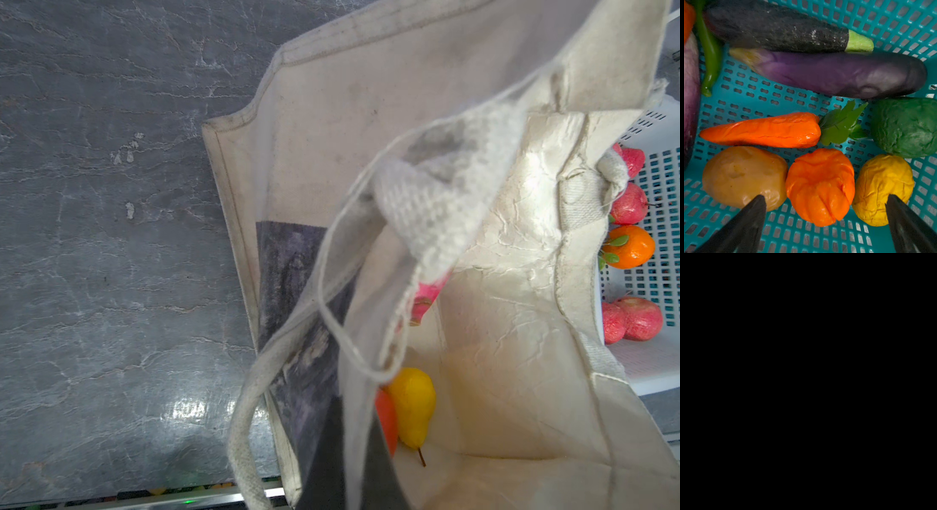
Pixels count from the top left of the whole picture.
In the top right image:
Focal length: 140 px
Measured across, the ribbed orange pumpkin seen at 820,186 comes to 6.3 cm.
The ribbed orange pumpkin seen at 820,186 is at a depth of 12.4 cm.
